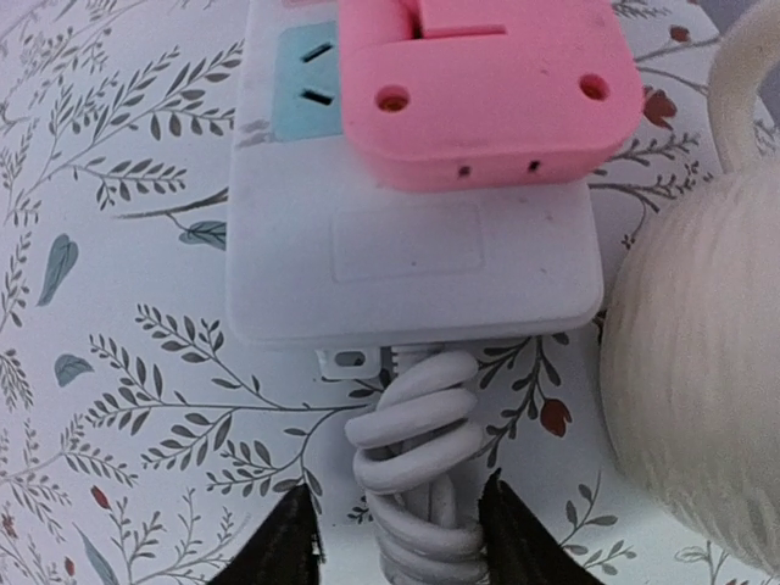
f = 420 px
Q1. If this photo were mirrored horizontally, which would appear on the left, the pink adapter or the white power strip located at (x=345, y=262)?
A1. The pink adapter

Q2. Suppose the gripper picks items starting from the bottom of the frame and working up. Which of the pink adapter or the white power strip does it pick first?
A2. The white power strip

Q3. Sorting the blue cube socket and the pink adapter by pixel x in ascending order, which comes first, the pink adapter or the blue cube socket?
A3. The blue cube socket

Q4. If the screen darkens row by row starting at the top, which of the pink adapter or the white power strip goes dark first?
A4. The pink adapter

